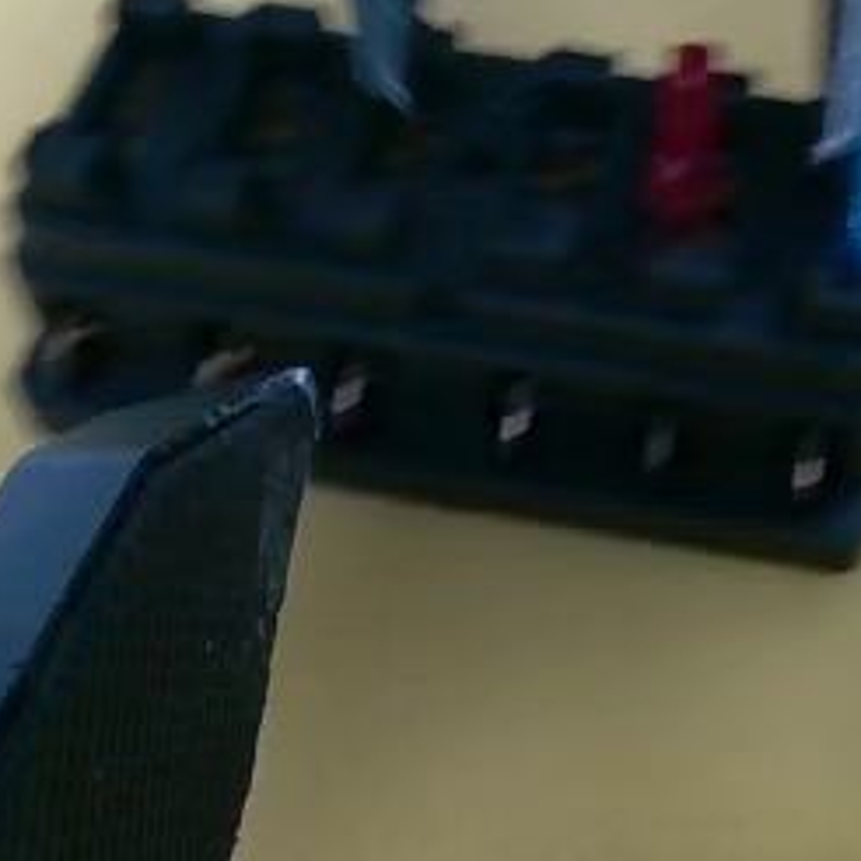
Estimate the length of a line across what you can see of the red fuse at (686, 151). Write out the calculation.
Physical size ≈ 2.1 cm
Opposite edges: (686, 43), (686, 236)
Apparent size = 236 - 43 = 193 px
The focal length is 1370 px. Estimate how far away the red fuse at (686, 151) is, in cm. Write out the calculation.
Distance = focal length · physical size / apparent size = 1370 · 2.1 / 193 = 14.9 cm
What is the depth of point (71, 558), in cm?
6.7
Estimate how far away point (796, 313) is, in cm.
13.4
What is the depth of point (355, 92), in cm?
15.3
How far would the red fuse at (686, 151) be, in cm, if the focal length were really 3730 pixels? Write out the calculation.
Distance = focal length · physical size / apparent size = 3730 · 2.1 / 193 = 40.6 cm
